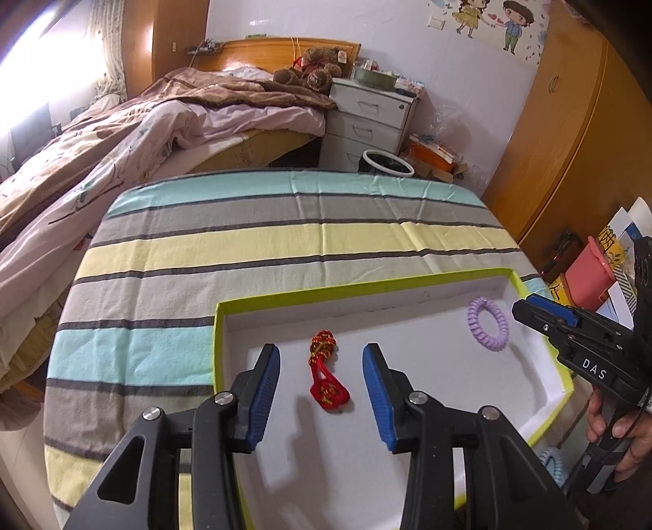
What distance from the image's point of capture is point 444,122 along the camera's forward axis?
1.15m

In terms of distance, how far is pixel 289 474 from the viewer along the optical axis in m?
0.11

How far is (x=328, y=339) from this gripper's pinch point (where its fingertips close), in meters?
0.03

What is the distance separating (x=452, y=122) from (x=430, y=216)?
4.558ft

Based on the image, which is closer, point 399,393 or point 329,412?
point 399,393

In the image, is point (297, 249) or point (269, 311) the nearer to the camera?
point (269, 311)

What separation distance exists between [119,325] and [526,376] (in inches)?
14.23

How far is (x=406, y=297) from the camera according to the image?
7.51 inches

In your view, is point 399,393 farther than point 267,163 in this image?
No

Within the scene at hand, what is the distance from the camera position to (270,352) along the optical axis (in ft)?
0.37

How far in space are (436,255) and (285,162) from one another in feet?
3.42

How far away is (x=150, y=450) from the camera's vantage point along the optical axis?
0.05 meters

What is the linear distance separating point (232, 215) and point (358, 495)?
0.870ft

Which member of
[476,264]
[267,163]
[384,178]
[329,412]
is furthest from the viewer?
[267,163]

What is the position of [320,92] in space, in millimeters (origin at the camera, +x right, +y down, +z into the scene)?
(-15, -945, 960)

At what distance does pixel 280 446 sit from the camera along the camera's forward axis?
0.12 meters

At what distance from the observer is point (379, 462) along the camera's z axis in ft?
0.40

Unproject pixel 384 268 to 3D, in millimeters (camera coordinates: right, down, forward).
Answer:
(57, -15, 229)

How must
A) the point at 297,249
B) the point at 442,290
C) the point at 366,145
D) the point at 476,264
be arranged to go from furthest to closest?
the point at 366,145 > the point at 476,264 > the point at 297,249 > the point at 442,290

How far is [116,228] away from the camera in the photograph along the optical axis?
20.8cm

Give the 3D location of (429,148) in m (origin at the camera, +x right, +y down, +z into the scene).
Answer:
(0.596, -0.773, 1.168)

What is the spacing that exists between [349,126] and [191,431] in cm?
130.9

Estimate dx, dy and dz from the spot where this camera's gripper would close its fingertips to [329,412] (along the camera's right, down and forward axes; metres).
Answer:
(0.004, 0.044, 0.010)

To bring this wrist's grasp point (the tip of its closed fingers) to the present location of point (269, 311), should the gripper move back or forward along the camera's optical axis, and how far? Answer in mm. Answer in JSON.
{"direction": "forward", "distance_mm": 29}

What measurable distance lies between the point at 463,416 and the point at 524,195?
1.15 m

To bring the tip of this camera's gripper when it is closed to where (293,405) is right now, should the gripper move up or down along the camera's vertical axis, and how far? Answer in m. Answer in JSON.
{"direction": "down", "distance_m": 0.039}

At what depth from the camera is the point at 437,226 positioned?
293mm
